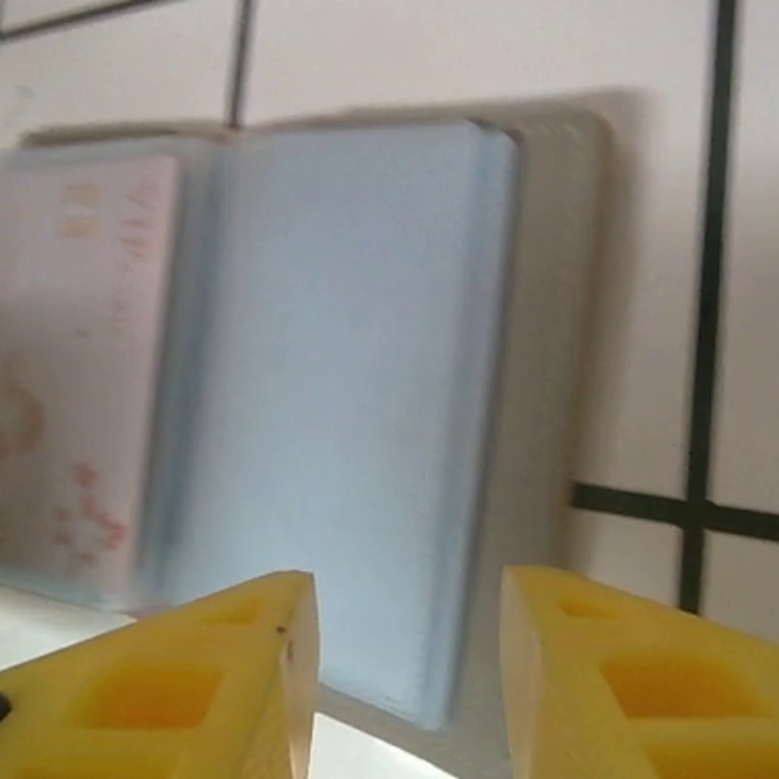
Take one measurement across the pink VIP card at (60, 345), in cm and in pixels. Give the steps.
Physical size ≈ 9.4 cm
Edge pixels: (32, 585), (83, 156)
Size in pixels = √((83 - 32)² + (585 - 156)²) = 432 px
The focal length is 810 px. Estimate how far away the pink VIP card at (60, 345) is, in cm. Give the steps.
Distance from the camera = focal length × physical size / size in pixels = 810 × 9.4 / 432 = 17.6 cm
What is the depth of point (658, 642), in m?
0.071
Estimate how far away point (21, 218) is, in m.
0.192
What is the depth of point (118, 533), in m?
0.162
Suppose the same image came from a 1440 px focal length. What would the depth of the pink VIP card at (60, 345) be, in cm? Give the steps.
Distance from the camera = focal length × physical size / size in pixels = 1440 × 9.4 / 432 = 31.3 cm
